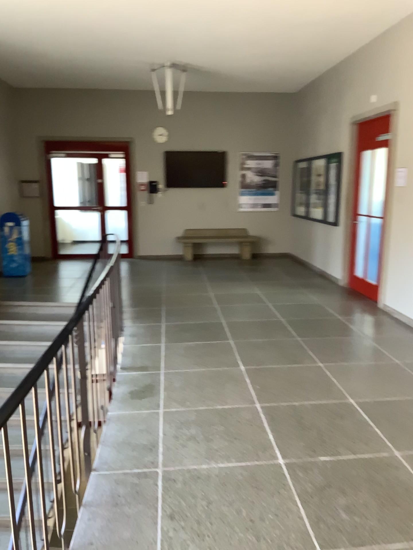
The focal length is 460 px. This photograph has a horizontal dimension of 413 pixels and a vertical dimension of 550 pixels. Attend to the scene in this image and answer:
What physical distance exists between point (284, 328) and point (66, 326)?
3.07 metres

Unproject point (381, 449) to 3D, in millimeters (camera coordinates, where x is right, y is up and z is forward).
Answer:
(1038, -1069, 2730)

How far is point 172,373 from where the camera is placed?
3.79 m

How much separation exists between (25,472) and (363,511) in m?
1.57

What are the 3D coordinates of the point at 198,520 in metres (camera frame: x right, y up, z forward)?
(-0.04, -1.18, 2.16)

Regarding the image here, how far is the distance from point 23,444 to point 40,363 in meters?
0.31

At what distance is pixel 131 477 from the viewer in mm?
2482

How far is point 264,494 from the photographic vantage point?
2.34 metres

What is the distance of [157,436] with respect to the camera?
2.88m

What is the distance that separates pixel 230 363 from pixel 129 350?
962 mm

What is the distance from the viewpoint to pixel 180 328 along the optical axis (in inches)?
192

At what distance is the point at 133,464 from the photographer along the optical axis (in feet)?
8.50

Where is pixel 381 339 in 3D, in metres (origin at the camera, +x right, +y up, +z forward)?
(1.75, -0.70, 4.59)

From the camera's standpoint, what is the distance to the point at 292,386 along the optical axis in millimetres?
3543

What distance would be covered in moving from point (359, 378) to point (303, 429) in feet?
3.21

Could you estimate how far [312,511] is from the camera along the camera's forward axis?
7.25 feet

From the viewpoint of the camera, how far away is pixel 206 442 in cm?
280
